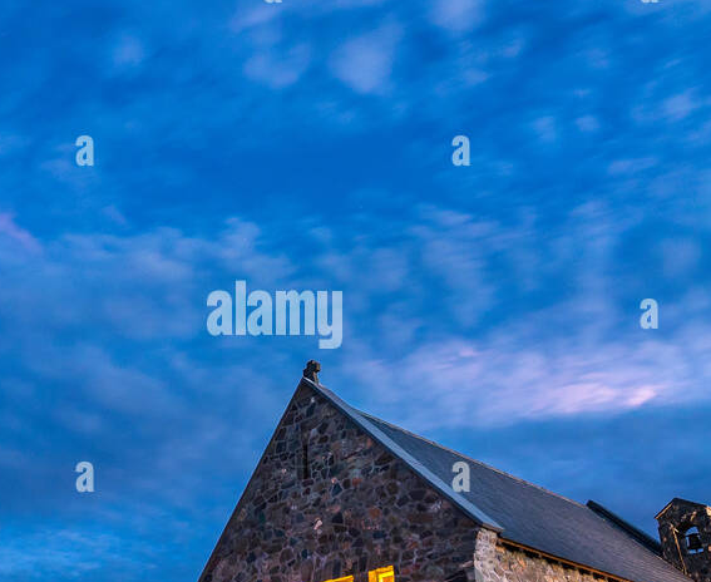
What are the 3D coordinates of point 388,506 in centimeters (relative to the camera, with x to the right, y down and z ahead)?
(60, 448, 1444)

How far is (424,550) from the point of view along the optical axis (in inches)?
533

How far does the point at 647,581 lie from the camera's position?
724 inches

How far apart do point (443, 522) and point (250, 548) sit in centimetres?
547

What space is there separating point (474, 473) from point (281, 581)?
645 cm

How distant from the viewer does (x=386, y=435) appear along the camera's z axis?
1689 centimetres

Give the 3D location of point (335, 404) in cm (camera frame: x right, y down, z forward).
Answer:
(-53, 283, 1676)

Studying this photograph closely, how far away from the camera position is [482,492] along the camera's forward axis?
56.8 feet

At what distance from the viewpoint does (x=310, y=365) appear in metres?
18.0

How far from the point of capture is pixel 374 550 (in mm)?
14291

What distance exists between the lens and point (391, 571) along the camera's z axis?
1388 centimetres

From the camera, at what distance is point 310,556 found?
1536 cm

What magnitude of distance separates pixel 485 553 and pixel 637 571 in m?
8.94

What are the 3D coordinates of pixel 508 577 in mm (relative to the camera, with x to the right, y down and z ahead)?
(2783, 5488, 13471)

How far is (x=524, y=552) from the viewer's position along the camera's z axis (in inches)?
566
